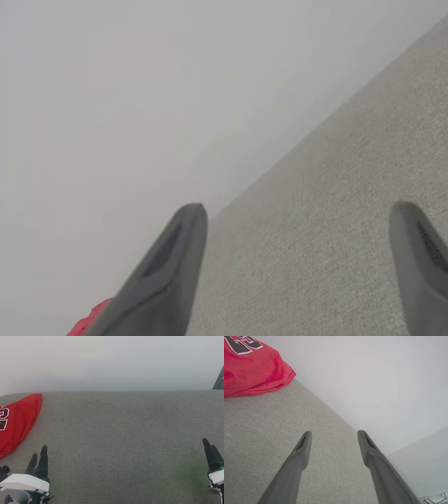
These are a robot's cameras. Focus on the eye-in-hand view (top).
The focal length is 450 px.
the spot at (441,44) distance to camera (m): 0.32
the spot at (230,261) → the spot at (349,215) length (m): 0.15
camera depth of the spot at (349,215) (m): 0.29
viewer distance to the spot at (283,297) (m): 0.31
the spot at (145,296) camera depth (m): 0.08
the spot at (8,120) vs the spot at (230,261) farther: spot at (8,120)
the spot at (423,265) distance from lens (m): 0.09
